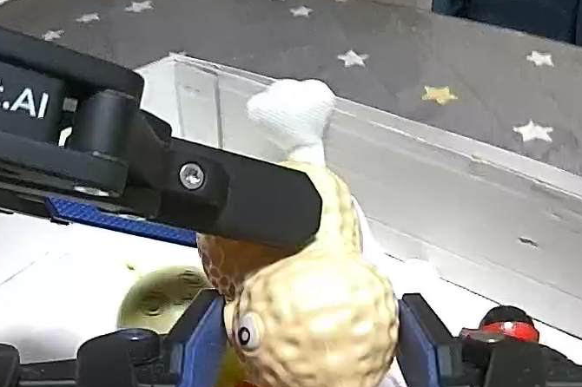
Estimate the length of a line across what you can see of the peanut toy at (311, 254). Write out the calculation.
Physical span ≈ 3.9 cm
Opposite edges: (215, 285), (364, 238)
Span in pixels = √((364 - 215)² + (285 - 238)²) = 156 px
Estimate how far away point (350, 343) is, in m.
0.126
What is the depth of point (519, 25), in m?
1.191
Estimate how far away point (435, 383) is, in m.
0.099
